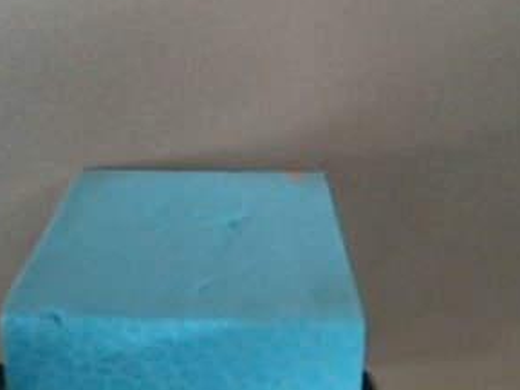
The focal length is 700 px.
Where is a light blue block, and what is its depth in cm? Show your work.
Location: (183, 329)
Opposite edges: (5, 371), (359, 374)
Apparent size = sqrt((359 - 5)^2 + (374 - 371)^2) = 354 px
Real size: about 5.8 cm
Distance from the camera = focal length * real size / apparent size = 700 * 5.8 / 354 = 11.5 cm
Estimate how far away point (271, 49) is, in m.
0.154
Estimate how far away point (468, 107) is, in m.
0.156
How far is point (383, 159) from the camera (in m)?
0.162
